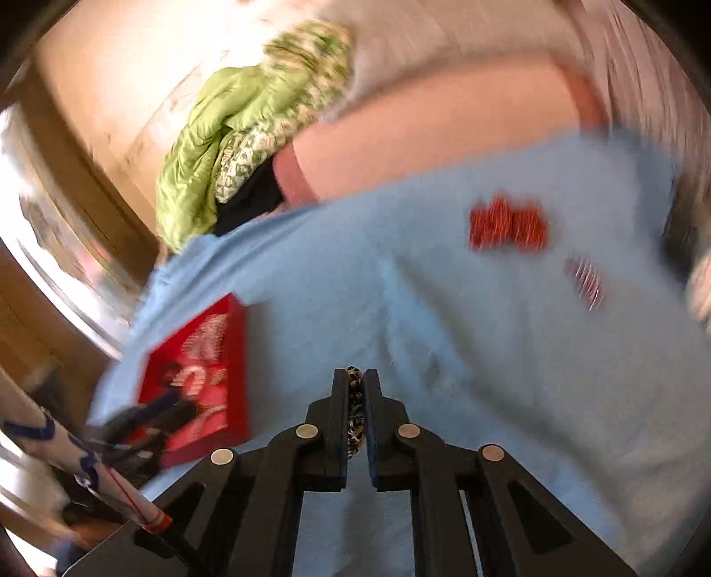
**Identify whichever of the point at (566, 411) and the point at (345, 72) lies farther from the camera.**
That would be the point at (345, 72).

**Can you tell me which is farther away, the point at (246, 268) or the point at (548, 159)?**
The point at (246, 268) lies farther out.

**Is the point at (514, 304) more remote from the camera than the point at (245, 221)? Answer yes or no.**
No.

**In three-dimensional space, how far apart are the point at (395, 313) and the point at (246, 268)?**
They're about 14.2 in apart.

